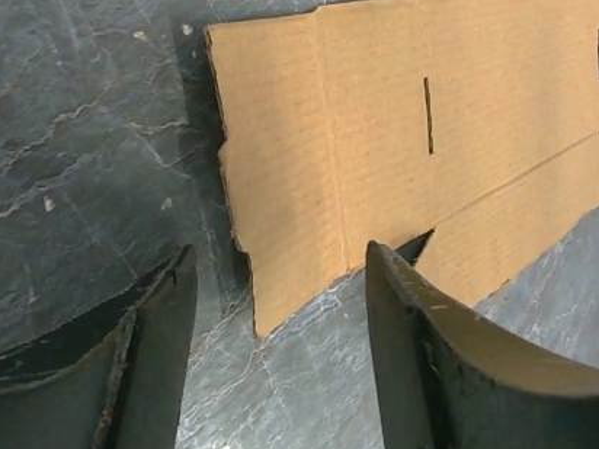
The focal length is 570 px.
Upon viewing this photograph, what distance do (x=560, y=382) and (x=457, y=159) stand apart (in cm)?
18.4

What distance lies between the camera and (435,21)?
21.4 cm

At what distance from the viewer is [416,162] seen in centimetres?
21.9

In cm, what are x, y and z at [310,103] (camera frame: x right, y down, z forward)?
(0.3, -3.7, 17.3)

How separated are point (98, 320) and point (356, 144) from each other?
0.120 meters

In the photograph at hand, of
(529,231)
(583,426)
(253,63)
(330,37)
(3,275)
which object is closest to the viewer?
(583,426)

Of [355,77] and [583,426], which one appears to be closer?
[583,426]

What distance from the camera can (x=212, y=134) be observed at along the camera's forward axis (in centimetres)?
15.3

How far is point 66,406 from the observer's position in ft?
0.211

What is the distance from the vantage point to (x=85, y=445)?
7.1 centimetres

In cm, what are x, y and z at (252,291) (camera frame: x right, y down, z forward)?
(-1.3, 1.8, 15.5)

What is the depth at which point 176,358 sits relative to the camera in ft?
0.404

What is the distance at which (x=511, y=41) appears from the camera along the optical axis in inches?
10.13

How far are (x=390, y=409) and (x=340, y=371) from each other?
0.098 metres

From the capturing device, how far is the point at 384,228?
8.33 inches

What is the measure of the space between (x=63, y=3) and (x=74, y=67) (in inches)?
0.54

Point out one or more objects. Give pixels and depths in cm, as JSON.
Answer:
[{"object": "sheet", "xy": [449, 115], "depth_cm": 23.1}]

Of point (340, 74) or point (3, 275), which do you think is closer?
point (3, 275)
